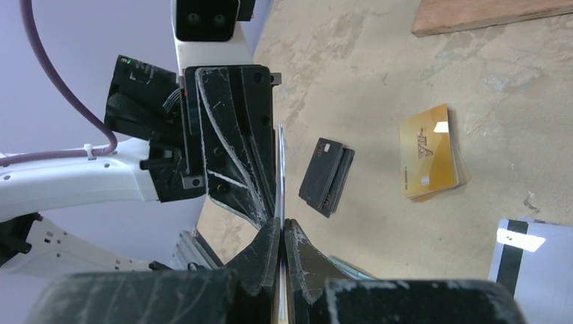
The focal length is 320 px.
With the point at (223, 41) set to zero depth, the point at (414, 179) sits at 0.075 meters.
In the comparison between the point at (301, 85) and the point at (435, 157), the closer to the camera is the point at (435, 157).
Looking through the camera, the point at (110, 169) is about 0.328 meters away.
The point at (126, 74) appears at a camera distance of 0.282 meters.
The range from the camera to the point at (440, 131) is 0.312 meters.
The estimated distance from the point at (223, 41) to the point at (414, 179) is 0.219 meters.
